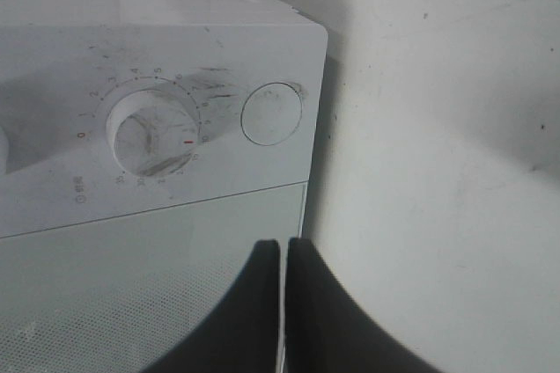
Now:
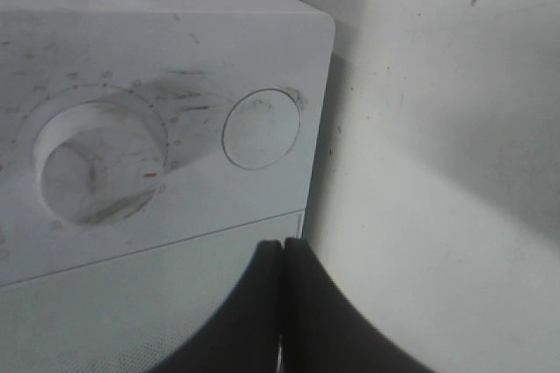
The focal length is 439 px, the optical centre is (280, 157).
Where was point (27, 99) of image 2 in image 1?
[105, 86]
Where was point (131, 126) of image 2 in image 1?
[175, 106]
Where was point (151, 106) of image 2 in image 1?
[188, 93]
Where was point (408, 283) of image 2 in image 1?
[385, 235]
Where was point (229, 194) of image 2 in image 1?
[246, 165]
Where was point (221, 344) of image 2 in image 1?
on the gripper
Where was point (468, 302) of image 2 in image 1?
[425, 242]
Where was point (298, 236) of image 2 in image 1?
[303, 204]
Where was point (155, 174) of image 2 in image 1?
[192, 142]
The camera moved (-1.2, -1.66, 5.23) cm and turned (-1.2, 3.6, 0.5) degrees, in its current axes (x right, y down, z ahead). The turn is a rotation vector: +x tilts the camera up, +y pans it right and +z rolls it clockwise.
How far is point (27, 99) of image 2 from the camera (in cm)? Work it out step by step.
In image 1: (105, 86)
Lens distortion: small
With the camera's turn undone = (105, 86) rotated by (1.2, -3.6, -0.5) degrees = (71, 76)
Disparity in x = 71 - 27 = 44 px
Pixels from centre = 71 - 280 = -209 px
Depth = (focal length · move right - pixels from centre · move ahead) / disparity = (439 · (-1.2) - (-209) · 5.23) / 44 = (-526.8 - (-1093.07)) / 44 = 566.27 / 44 = 12.9 cm
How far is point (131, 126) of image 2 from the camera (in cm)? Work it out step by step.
In image 1: (175, 106)
Lens distortion: small
With the camera's turn undone = (175, 106) rotated by (1.2, -3.6, -0.5) degrees = (145, 97)
Disparity in y = 97 - 126 = -29 px
Pixels from centre = 97 - 157 = -60 px
Depth = (focal length · move down - pixels from centre · move ahead) / disparity = (439 · (-1.66) - (-60) · 5.23) / (-29) = (-728.74 - (-313.8)) / (-29) = -414.94 / (-29) = 14.3 cm
